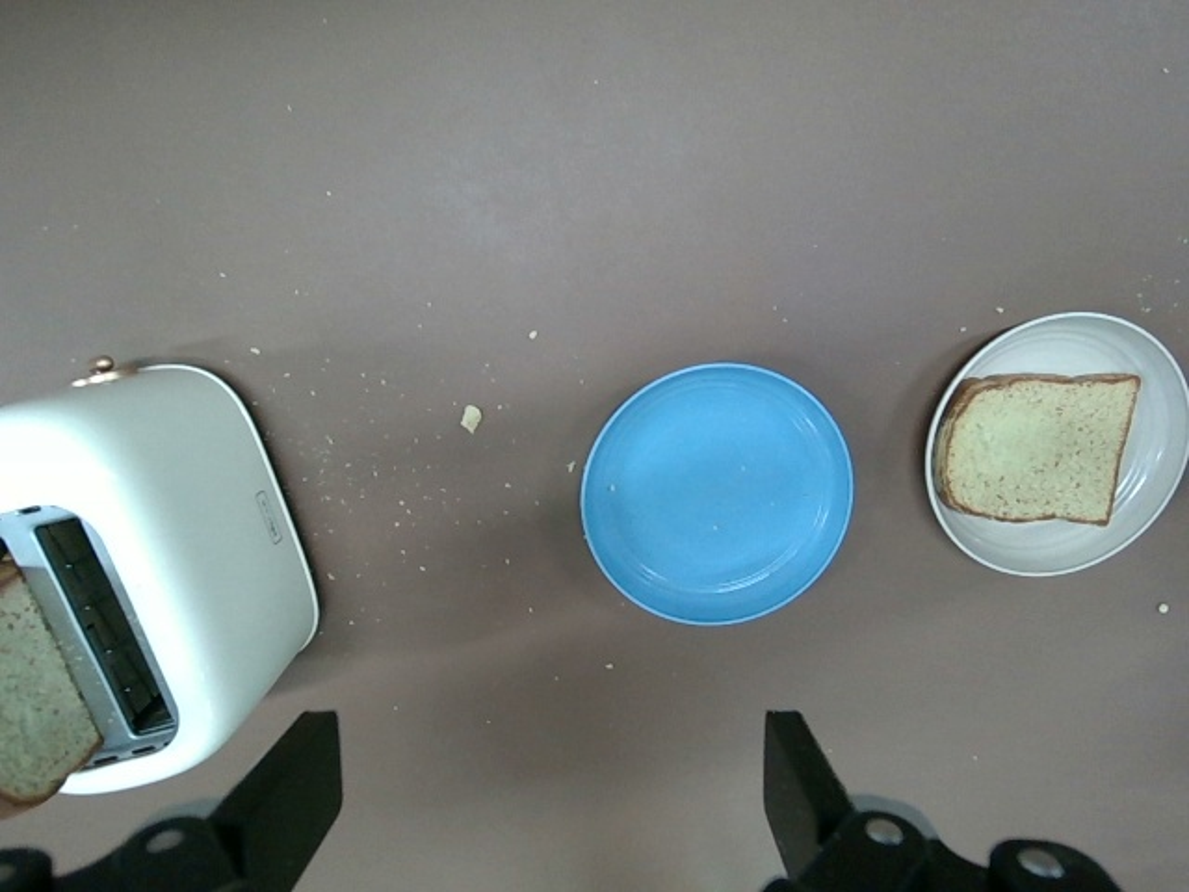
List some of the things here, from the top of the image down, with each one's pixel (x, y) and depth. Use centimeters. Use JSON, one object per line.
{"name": "bread slice", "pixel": [1035, 446], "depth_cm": 52.9}
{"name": "white plate", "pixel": [1156, 456], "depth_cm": 53.2}
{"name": "blue plate", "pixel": [716, 493], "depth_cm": 53.9}
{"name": "white toaster", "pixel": [143, 510], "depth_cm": 37.5}
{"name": "bread slice", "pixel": [49, 731], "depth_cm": 36.8}

